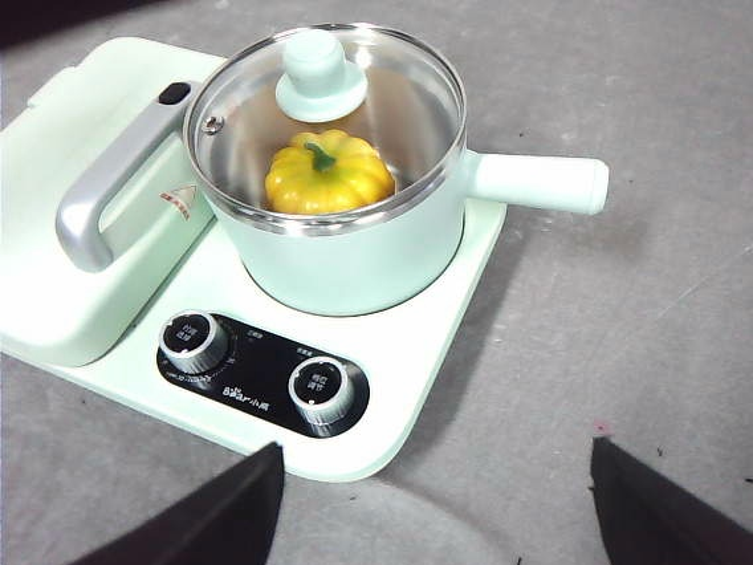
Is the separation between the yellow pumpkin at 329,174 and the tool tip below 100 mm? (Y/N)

N

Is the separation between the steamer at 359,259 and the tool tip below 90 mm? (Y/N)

N

